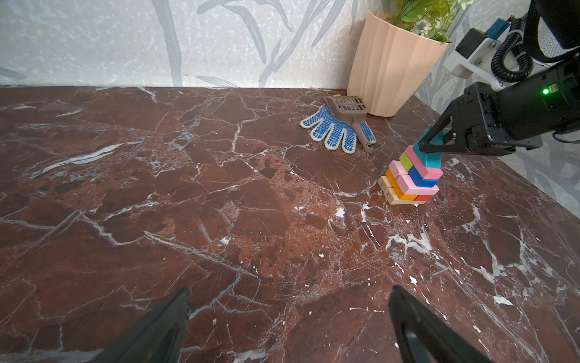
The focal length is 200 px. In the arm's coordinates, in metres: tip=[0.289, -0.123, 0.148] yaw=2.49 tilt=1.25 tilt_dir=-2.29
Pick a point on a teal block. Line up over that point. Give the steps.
Teal block: pixel (432, 161)
Where the gripper would land: (257, 348)
Offset right in the picture ≈ 0.241 m
Offset up in the picture ≈ 0.209 m
Picture right, in the arm's axes = (cos(yaw), sin(yaw)) = (cos(2.49), sin(2.49)) = (-0.795, 0.606)
Picture up, in the arm's axes = (-sin(yaw), cos(yaw)) = (-0.606, -0.795)
Move = offset right × picture right + offset up × picture up = 0.241 × (-0.795, 0.606) + 0.209 × (-0.606, -0.795) = (-0.318, -0.020) m
New position = tip + move = (0.289, -0.123) + (-0.318, -0.020) = (-0.029, -0.143) m
Distance to move = √((-0.318)² + (-0.020)²) = 0.319 m
Lined up to begin with (within 0.02 m)? 0.319 ≥ 0.02, so no
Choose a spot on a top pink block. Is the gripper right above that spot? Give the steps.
Top pink block: pixel (411, 155)
Where the gripper would land: (257, 348)
Offset right in the picture ≈ 0.225 m
Offset up in the picture ≈ 0.232 m
Picture right, in the arm's axes = (cos(yaw), sin(yaw)) = (cos(2.49), sin(2.49)) = (-0.795, 0.606)
Picture up, in the arm's axes = (-sin(yaw), cos(yaw)) = (-0.606, -0.795)
Move = offset right × picture right + offset up × picture up = 0.225 × (-0.795, 0.606) + 0.232 × (-0.606, -0.795) = (-0.319, -0.048) m
New position = tip + move = (0.289, -0.123) + (-0.319, -0.048) = (-0.030, -0.171) m
Distance to move = √((-0.319)² + (-0.048)²) = 0.323 m
Lined up (within 0.02 m)? 0.323 ≥ 0.02, so no
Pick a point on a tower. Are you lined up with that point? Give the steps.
Tower: pixel (408, 183)
Where the gripper would land: (257, 348)
Offset right in the picture ≈ 0.217 m
Offset up in the picture ≈ 0.195 m
Picture right, in the arm's axes = (cos(yaw), sin(yaw)) = (cos(2.49), sin(2.49)) = (-0.795, 0.606)
Picture up, in the arm's axes = (-sin(yaw), cos(yaw)) = (-0.606, -0.795)
Move = offset right × picture right + offset up × picture up = 0.217 × (-0.795, 0.606) + 0.195 × (-0.606, -0.795) = (-0.291, -0.024) m
New position = tip + move = (0.289, -0.123) + (-0.291, -0.024) = (-0.002, -0.147) m
Distance to move = √((-0.291)² + (-0.024)²) = 0.292 m
Lined up (within 0.02 m)? 0.292 ≥ 0.02, so no
